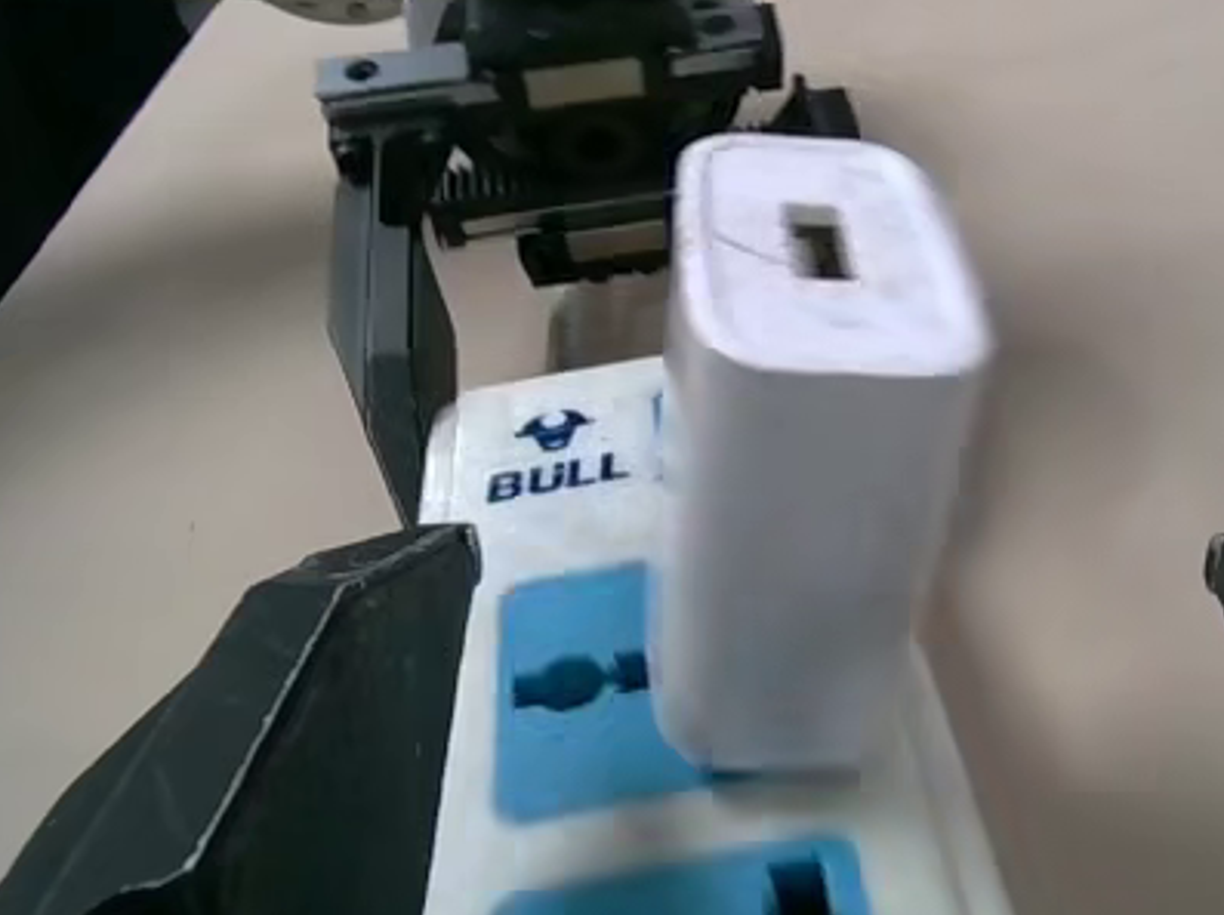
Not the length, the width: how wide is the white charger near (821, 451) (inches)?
0.9
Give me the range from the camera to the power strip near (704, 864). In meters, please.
0.113
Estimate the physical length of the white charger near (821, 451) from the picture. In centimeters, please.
6.3
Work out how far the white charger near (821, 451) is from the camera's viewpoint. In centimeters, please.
8.8
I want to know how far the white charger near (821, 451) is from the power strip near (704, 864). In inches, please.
1.8
